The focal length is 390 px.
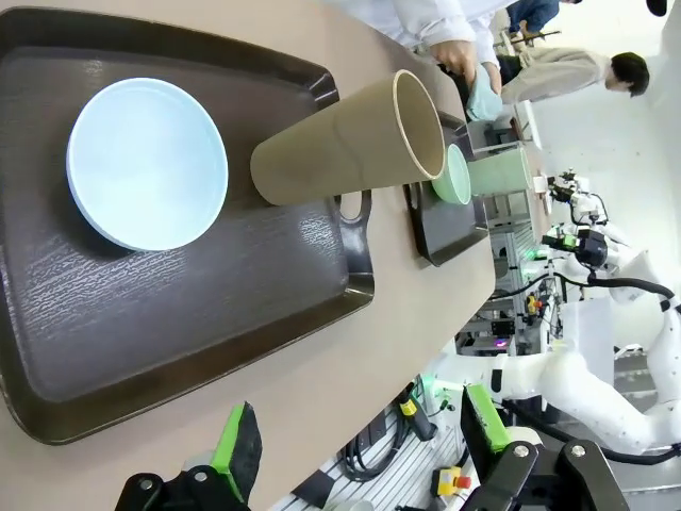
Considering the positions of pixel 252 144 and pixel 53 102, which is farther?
pixel 252 144

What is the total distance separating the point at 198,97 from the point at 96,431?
0.293m

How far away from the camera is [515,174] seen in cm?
68.1

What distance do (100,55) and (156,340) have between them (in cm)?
23.0

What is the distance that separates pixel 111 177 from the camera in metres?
0.220

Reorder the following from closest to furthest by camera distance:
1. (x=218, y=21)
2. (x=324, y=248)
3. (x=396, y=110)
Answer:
(x=396, y=110)
(x=218, y=21)
(x=324, y=248)

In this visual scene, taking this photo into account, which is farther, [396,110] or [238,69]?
[238,69]

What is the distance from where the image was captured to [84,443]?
8.20 inches

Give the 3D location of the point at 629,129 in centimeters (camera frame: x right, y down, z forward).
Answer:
(312.4, -142.2, 307.4)

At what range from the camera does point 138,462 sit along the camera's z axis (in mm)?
244

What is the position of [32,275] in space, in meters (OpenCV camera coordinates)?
(-0.191, 0.007, 0.191)

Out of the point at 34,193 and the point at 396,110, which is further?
the point at 396,110

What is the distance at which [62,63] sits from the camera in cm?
20.4

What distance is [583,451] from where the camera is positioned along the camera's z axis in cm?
8.0

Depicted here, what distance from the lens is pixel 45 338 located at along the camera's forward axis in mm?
195

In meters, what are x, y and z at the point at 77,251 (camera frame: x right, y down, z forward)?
(-0.175, -0.008, 0.221)

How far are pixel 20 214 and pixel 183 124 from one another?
132 mm

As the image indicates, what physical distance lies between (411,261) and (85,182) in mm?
552

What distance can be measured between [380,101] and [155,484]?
26.9cm

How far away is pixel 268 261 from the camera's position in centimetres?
40.0

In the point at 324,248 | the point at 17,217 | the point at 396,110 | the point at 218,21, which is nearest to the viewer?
the point at 17,217

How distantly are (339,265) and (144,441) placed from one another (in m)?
0.330

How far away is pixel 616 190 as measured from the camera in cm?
328.9
